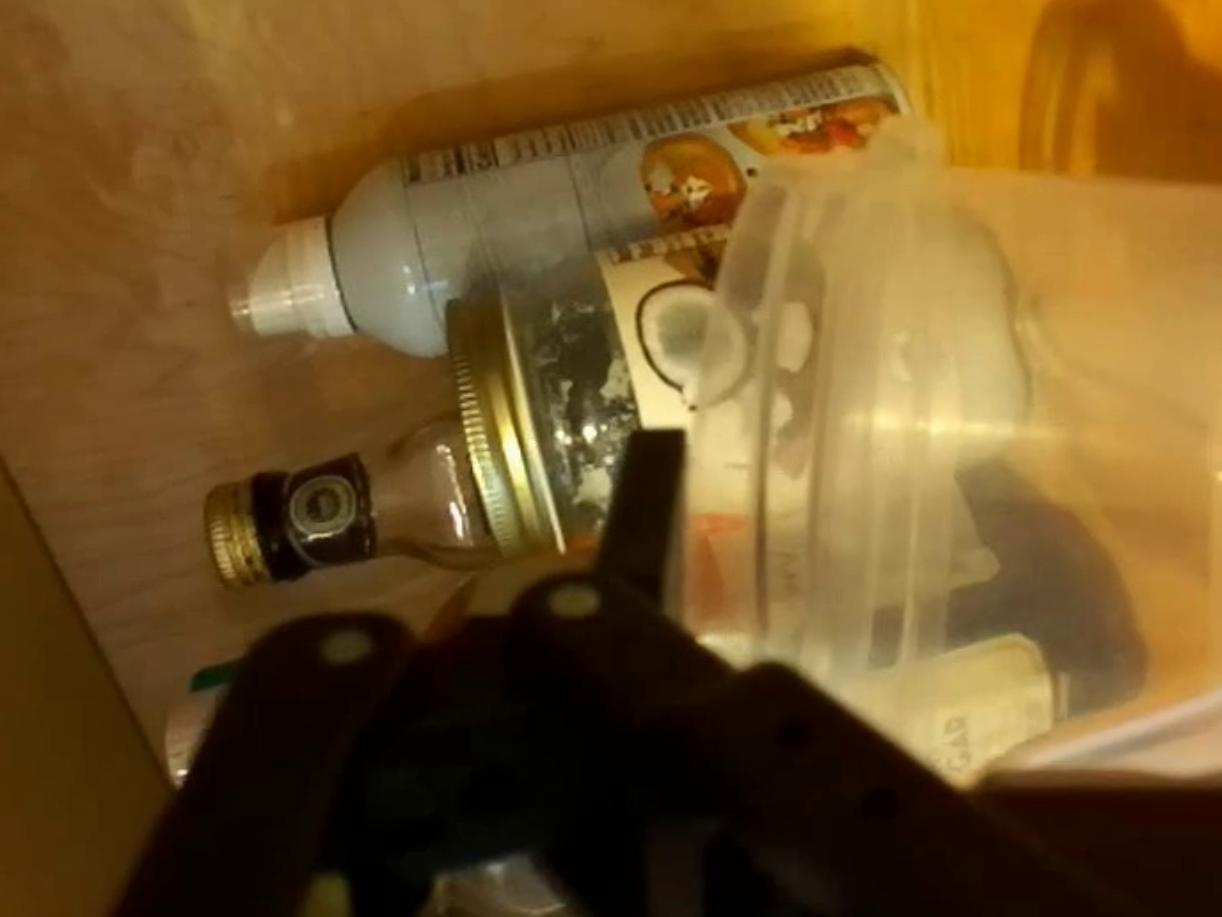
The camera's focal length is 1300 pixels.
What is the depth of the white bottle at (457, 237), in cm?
36.4
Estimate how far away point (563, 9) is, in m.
0.384
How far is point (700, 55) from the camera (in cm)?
40.2
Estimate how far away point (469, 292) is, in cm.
34.1
